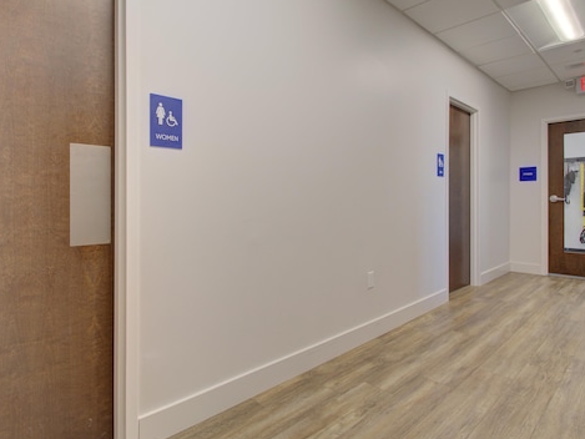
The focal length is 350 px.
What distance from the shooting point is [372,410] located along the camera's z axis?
1.96 meters

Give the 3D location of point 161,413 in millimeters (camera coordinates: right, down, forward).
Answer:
(-603, 881, 1611)

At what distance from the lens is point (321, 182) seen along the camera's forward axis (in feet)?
7.91

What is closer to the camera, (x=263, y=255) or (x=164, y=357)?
(x=164, y=357)

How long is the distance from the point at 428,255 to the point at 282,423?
2.42m

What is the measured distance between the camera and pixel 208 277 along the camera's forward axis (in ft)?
5.86

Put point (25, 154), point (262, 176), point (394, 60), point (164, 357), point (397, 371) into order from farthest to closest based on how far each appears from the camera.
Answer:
point (394, 60), point (397, 371), point (262, 176), point (164, 357), point (25, 154)

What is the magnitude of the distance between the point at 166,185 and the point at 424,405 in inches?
70.6

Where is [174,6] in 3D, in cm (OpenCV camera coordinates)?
(-56, -100, 157)

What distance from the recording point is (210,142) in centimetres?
175

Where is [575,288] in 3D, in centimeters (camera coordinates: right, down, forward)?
(352, 85, 482)

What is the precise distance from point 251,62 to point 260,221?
2.94 feet

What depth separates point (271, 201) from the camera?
2080mm

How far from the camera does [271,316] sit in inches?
83.1

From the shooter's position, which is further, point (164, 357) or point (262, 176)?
point (262, 176)

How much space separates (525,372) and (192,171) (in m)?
2.46

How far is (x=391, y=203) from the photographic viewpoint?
3.12m

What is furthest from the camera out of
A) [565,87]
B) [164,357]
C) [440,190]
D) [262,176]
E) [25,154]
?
[565,87]

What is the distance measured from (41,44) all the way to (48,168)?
494 millimetres

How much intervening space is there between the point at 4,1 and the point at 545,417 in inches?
121

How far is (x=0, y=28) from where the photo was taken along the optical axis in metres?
1.19

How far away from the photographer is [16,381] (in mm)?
1281

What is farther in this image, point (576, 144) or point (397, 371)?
point (576, 144)
